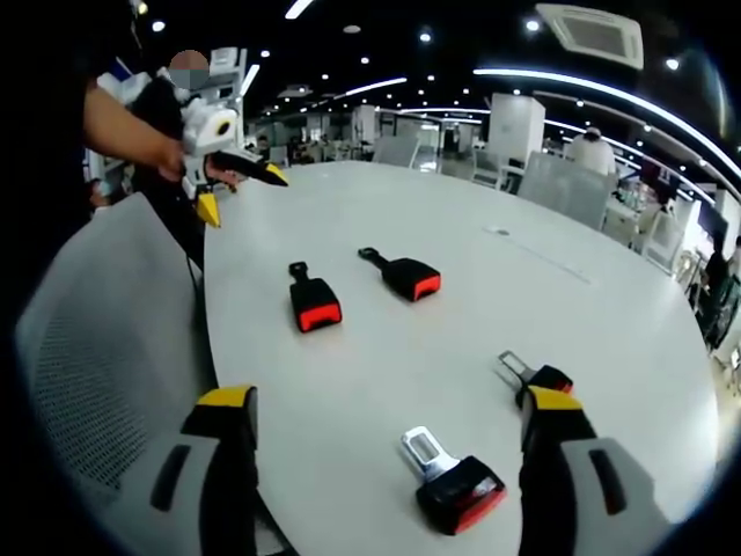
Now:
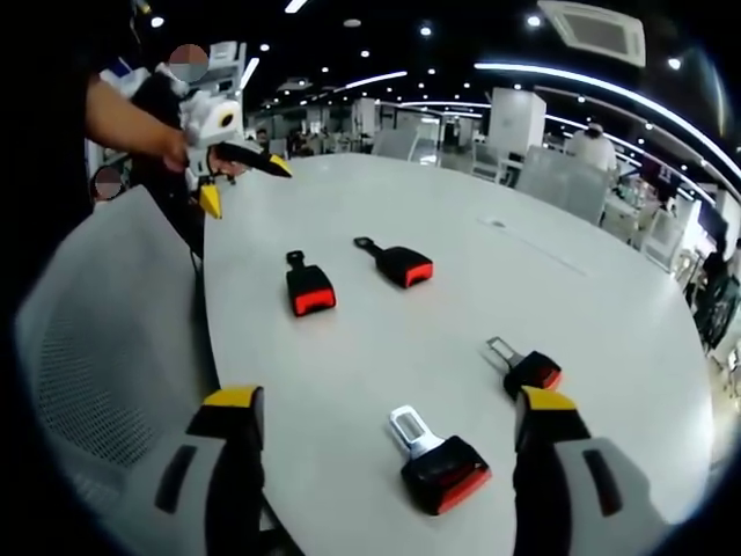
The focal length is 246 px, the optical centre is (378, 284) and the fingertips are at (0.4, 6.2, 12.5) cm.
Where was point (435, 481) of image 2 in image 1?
[452, 503]
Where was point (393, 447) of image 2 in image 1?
[406, 469]
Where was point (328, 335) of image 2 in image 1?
[335, 351]
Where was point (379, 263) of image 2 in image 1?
[385, 275]
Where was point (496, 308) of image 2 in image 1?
[504, 320]
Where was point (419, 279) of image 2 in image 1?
[427, 292]
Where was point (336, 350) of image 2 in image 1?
[344, 367]
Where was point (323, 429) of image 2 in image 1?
[332, 449]
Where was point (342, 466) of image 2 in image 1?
[353, 488]
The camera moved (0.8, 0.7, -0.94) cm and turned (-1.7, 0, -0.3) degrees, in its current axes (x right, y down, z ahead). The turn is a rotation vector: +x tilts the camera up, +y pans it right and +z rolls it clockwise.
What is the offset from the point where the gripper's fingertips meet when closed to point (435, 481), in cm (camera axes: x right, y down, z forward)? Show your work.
Same point in image 1: (452, 503)
Lens distortion: too large to triangulate
Depth ≈ 10.9 cm
Right of the camera ≈ 3.4 cm
Down from the camera ≈ 11.8 cm
From the fingertips = (right, down, depth) - fingertips = (3.4, 11.8, 10.9) - (0.4, 6.2, 12.5) = (3.0, 5.6, -1.6) cm
Between the fingers? no
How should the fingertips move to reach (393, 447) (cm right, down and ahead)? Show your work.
Same point in image 1: (406, 469)
Lens distortion: too large to triangulate
Depth ≈ 15.4 cm
Right of the camera ≈ 1.1 cm
Down from the camera ≈ 12.1 cm
From the fingertips = (right, down, depth) - fingertips = (1.1, 12.1, 15.4) - (0.4, 6.2, 12.5) = (0.7, 5.9, 2.9) cm
Between the fingers? no
